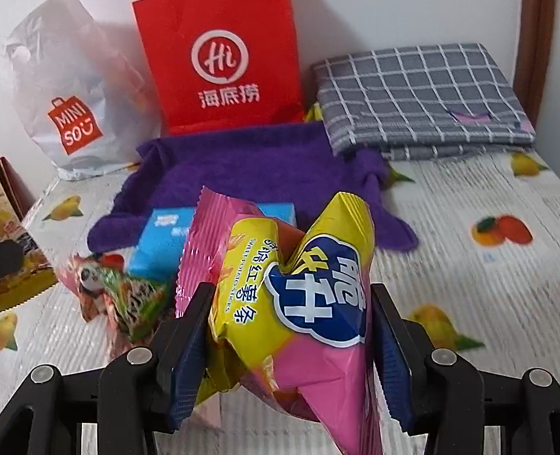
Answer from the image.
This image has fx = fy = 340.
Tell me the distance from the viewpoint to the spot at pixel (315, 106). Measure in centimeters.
Roughly 51.6 cm.

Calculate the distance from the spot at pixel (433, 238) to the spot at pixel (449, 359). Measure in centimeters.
My estimate is 30.3 cm.

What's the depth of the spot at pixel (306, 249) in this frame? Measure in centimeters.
Approximately 10.4 cm.

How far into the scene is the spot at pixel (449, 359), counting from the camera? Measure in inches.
2.8 in.

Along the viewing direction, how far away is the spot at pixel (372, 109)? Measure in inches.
Around 18.2 in.

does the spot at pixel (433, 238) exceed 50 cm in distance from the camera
No.

